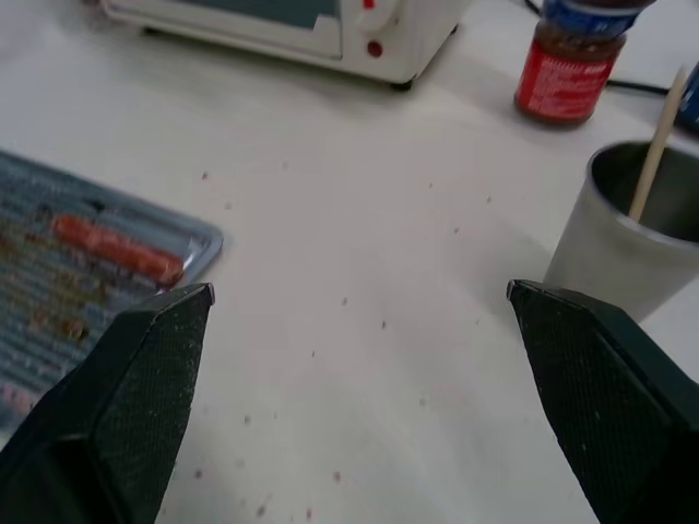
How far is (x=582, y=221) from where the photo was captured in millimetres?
182

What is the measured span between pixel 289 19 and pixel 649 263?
0.315m

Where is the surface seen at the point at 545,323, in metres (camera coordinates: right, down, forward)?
(0.042, 0.013, 0.089)

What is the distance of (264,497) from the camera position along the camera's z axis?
18.1 cm

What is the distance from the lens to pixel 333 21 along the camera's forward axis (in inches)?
12.94

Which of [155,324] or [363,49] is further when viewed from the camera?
[363,49]

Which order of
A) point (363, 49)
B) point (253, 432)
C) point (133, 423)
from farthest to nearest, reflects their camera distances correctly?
point (363, 49) > point (253, 432) > point (133, 423)

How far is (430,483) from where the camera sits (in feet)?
0.599

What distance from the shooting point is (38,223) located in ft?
0.887

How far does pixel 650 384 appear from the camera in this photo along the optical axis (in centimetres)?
6.2

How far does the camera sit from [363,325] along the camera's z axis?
234 mm

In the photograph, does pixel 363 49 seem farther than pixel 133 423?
Yes

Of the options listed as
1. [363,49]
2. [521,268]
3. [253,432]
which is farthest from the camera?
[363,49]

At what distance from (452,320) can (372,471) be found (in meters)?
0.090

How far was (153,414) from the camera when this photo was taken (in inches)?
2.79

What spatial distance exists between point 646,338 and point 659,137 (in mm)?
143

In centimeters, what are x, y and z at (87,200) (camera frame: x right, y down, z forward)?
(-17.0, -4.1, 28.4)

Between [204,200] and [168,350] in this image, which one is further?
[204,200]

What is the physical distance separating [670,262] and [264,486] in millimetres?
186

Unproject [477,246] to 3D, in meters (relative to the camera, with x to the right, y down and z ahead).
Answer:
(0.083, -0.010, 0.267)

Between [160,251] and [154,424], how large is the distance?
197mm

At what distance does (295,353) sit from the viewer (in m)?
0.225

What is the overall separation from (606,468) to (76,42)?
56.9 cm
